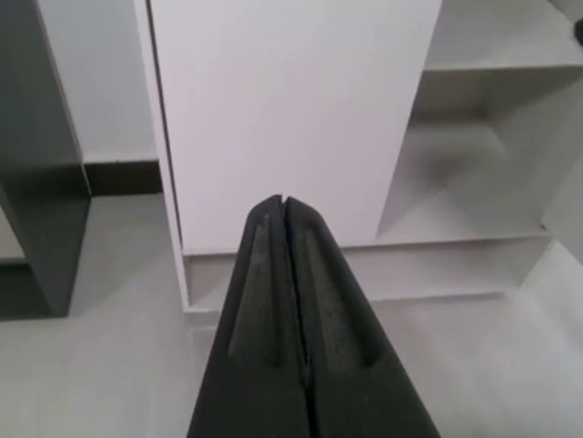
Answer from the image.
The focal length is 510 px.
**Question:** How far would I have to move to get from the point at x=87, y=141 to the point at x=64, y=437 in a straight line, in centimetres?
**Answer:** I'd say 32.2 centimetres.

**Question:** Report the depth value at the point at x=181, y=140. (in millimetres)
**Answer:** 362 millimetres.

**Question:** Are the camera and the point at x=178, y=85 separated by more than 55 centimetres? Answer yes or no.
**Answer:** no

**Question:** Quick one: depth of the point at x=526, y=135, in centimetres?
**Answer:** 53.0 centimetres, roughly.

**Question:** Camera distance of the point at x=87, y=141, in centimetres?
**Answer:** 57.2 centimetres.

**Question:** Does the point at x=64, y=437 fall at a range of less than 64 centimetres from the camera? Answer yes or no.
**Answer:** yes

